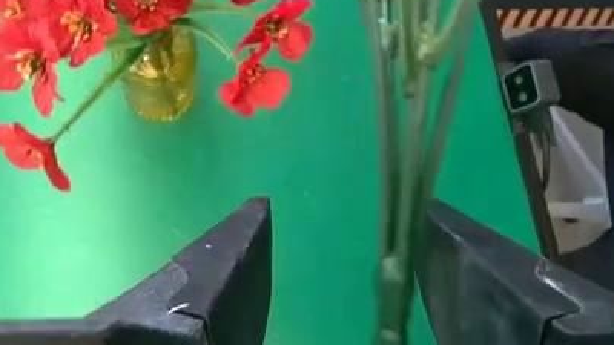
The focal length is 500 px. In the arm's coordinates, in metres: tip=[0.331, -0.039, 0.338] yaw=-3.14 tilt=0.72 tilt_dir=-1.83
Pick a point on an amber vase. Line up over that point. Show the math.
Amber vase: pixel (160, 77)
Spot straight below the gripper: (224, 286)
Gap right in the picture ≈ -0.061 m
Gap up in the picture ≈ 0.143 m
Picture right, in the arm's axes = (cos(yaw), sin(yaw)) = (cos(-3.14), sin(-3.14)) = (-1.000, -0.002)
Picture up, in the arm's axes = (-sin(yaw), cos(yaw)) = (0.002, -1.000)
Move = gap right × picture right + gap up × picture up = -0.061 × (-1.000, -0.002) + 0.143 × (0.002, -1.000) = (0.061, -0.143) m
Target = tip + move = (0.331, -0.039) + (0.061, -0.143) = (0.392, -0.182) m
Distance to move = √(0.061² + (-0.143)²) = 0.155 m
Lined up already (within 0.02 m)? 0.155 ≥ 0.02, so no
